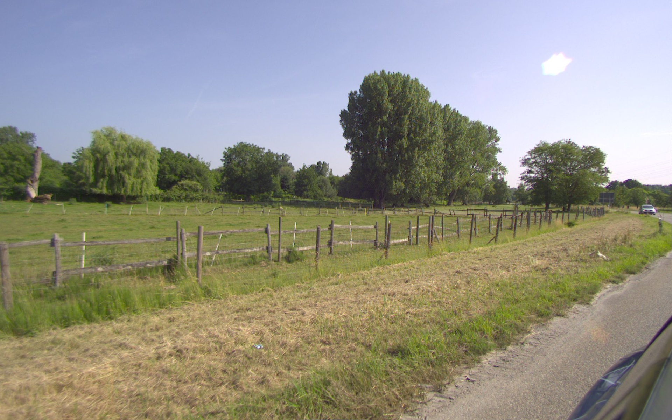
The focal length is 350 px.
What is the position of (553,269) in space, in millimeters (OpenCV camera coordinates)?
(4911, 1353, 7676)

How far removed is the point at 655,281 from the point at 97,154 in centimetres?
6727

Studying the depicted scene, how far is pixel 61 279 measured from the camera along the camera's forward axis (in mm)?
7906

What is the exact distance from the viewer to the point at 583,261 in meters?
8.73

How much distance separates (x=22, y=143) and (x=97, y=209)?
38.2 metres

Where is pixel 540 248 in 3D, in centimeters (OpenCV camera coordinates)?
(731, 143, 1215)

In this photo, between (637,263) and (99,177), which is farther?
(99,177)

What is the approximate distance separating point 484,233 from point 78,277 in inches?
933

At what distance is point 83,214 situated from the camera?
40.7m

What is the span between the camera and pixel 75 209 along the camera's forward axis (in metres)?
47.9

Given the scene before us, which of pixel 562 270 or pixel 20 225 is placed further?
pixel 20 225

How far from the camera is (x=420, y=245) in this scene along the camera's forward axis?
1788 centimetres

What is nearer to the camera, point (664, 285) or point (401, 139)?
point (664, 285)

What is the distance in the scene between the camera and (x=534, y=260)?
29.3 feet

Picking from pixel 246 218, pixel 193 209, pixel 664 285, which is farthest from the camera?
pixel 193 209

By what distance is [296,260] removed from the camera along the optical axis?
12305 mm

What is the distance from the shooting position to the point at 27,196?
178 feet

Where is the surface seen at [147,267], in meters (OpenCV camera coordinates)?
(-4.89, 1.58, 9.22)

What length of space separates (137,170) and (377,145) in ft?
156

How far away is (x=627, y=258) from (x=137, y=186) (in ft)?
212

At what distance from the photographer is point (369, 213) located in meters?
55.2

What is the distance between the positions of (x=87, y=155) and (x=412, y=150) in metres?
61.5

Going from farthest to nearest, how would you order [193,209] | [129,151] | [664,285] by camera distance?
[129,151] > [193,209] > [664,285]
